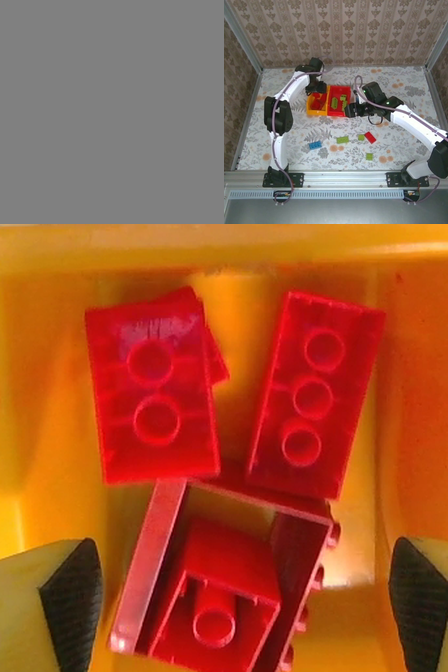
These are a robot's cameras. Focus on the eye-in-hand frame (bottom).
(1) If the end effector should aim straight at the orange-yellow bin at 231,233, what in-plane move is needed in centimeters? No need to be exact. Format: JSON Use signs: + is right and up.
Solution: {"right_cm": 0, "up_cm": 5}
